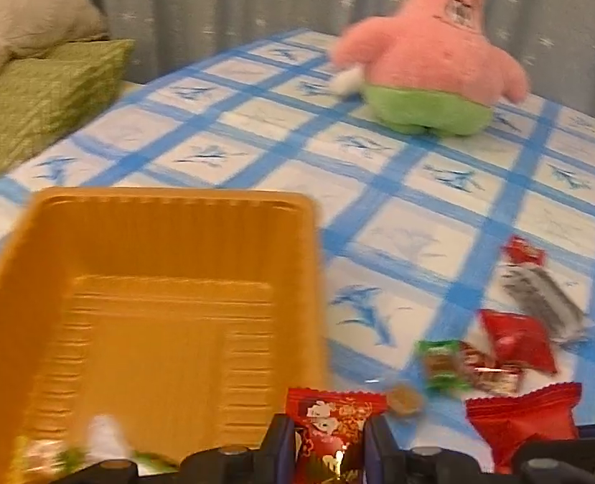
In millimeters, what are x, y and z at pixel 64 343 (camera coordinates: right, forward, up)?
(-163, 343, -67)

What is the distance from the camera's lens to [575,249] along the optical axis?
18.31 inches

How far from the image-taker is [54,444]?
265 mm

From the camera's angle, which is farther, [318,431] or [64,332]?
[64,332]

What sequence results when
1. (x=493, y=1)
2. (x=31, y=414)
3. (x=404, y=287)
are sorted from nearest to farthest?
(x=31, y=414) < (x=404, y=287) < (x=493, y=1)

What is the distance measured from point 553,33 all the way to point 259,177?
553 mm

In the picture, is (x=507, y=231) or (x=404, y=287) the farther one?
(x=507, y=231)

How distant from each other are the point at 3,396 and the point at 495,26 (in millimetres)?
904

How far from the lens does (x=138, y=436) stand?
0.292 metres

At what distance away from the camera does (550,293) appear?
38.4 cm

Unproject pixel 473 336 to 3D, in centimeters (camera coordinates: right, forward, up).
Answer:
(12.9, 37.4, -6.8)

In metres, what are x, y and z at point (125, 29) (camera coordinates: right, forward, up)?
(-0.434, 1.230, 0.540)

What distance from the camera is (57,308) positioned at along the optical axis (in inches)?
14.17

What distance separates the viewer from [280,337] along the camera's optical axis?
34.0cm

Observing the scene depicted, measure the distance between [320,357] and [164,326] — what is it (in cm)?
14.2

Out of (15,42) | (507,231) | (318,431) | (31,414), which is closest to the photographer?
(318,431)

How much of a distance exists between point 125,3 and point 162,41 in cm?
14.1

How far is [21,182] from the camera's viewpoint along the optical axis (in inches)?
19.53

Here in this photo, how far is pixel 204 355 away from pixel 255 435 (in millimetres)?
70

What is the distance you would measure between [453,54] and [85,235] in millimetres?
408

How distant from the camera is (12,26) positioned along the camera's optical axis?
1.006 m

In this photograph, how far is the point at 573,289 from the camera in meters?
0.421

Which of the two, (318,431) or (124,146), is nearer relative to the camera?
(318,431)
